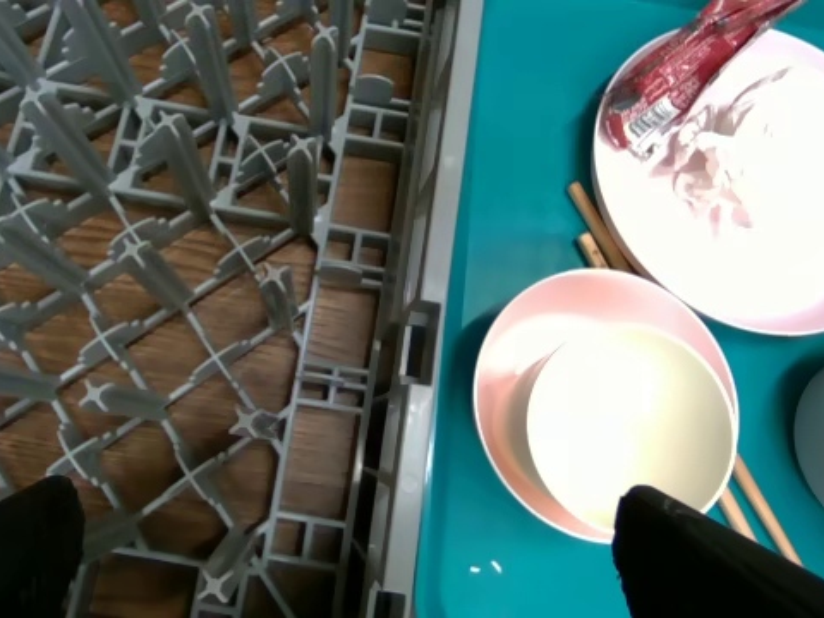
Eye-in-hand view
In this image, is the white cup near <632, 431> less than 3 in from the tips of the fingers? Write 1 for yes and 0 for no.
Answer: 0
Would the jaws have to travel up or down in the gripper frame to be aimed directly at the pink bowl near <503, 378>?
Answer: down
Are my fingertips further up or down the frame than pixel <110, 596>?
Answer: up
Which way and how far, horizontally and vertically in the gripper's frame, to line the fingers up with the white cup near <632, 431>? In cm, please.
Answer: right 10.4 cm, then down 5.7 cm
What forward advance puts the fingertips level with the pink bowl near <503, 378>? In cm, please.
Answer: 13.9 cm
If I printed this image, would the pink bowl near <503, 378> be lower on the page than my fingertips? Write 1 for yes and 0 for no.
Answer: 0
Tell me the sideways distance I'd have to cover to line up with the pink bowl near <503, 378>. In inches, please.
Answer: right 2.7 in
